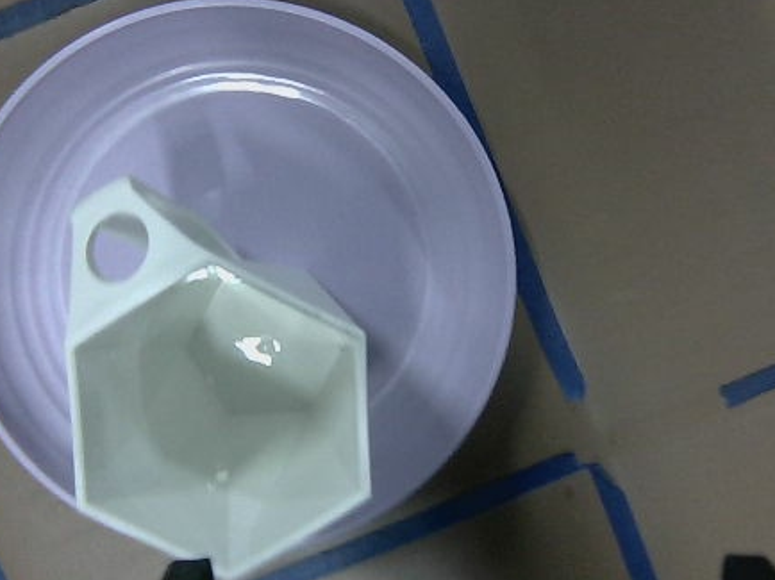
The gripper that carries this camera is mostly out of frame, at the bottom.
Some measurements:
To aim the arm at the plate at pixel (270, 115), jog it 65 mm left and 99 mm up.
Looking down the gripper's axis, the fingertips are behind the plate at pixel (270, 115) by 165 mm.
